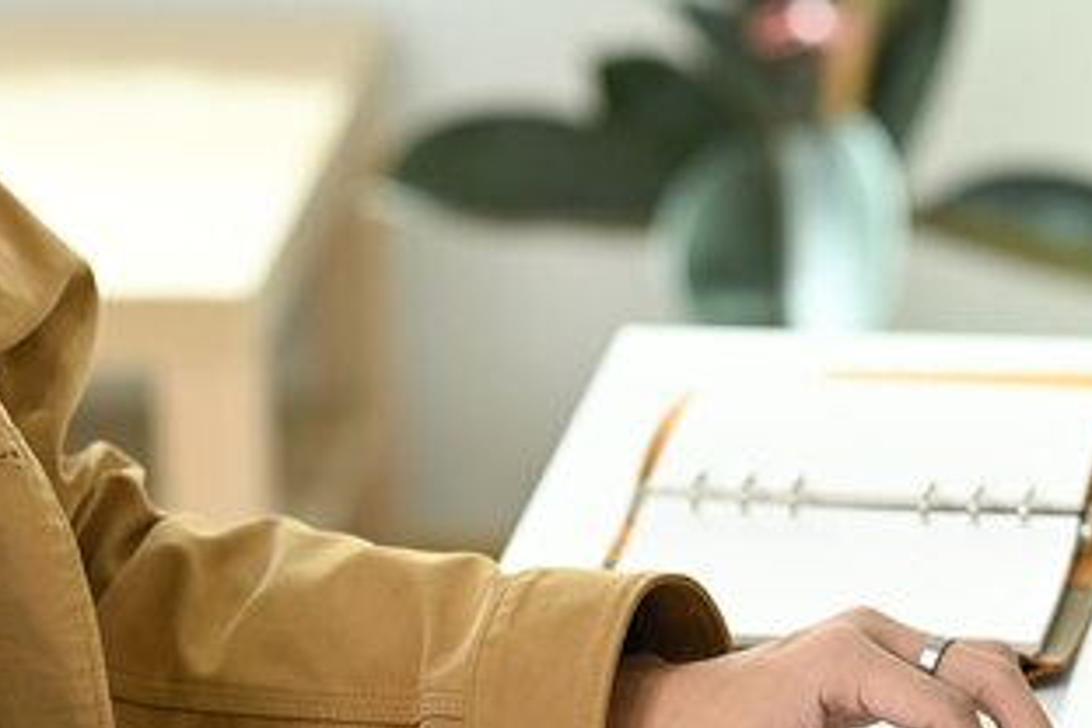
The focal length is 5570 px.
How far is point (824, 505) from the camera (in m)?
2.157
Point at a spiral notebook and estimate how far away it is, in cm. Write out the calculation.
Location: (876, 502)
Endpoints: (631, 505), (1090, 498)
Size in the image = √((1090 − 631)² + (505 − 498)²) = 459 px
Actual size ≈ 17.7 cm
Distance from the camera = focal length × actual size ÷ size in the image = 5570 × 17.7 ÷ 459 = 214.8 cm
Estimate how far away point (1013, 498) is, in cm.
212.7
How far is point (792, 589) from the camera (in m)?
2.079
